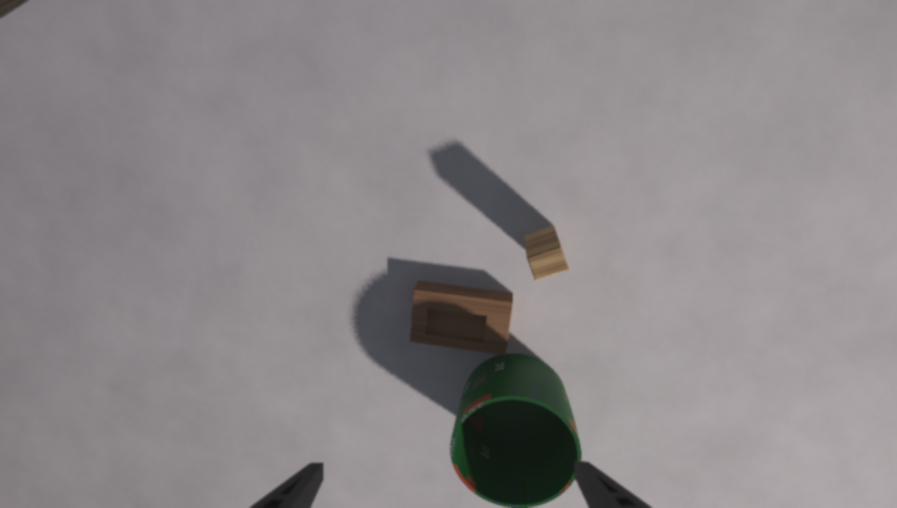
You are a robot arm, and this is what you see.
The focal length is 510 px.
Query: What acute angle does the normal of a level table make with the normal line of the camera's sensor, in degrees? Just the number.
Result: 17
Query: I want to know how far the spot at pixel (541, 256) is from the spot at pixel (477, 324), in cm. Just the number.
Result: 8
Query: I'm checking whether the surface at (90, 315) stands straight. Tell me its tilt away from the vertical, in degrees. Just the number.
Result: 90
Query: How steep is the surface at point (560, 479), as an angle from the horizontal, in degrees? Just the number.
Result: 89
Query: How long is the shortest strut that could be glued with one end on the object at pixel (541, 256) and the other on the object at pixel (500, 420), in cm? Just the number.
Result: 7
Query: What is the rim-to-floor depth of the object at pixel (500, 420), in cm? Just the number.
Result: 5
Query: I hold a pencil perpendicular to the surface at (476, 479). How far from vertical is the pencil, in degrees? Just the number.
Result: 89
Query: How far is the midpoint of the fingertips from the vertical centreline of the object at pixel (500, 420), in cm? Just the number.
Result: 9
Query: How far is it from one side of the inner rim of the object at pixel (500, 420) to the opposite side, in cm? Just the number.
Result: 7
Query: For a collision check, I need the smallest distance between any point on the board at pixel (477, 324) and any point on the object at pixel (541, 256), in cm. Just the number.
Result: 3
